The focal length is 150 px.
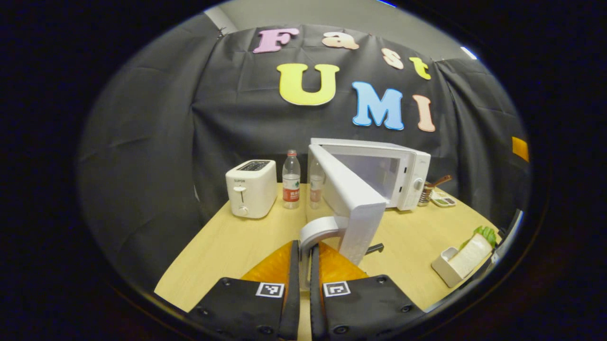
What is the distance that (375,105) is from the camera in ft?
2.42

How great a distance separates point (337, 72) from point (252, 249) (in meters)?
1.01

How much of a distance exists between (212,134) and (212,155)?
0.451ft

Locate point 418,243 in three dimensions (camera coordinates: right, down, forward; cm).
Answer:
(35.1, 24.3, 32.0)

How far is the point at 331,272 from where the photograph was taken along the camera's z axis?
3.10 inches

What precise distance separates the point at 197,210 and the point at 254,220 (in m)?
0.54

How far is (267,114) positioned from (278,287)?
2.612 feet

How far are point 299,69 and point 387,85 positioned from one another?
0.55 meters

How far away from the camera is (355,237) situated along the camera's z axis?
101 mm

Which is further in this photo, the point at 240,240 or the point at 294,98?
the point at 294,98

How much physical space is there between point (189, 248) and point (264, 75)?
93.7 cm

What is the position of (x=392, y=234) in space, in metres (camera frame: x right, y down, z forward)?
(0.276, 0.217, 0.383)

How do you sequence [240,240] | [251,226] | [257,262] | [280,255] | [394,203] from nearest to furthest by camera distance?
1. [280,255]
2. [257,262]
3. [240,240]
4. [251,226]
5. [394,203]

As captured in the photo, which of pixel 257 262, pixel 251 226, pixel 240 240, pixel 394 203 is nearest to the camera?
pixel 257 262

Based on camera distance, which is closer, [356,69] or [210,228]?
[210,228]

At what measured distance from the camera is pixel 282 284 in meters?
0.07

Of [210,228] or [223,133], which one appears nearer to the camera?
[210,228]

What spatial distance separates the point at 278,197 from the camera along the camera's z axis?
66.5 cm

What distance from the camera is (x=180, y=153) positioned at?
0.59 m

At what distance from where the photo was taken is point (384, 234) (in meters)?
0.39

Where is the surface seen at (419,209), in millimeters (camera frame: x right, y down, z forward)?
(513, 179, 518)

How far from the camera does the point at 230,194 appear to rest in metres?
0.45

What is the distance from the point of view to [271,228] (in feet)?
1.46
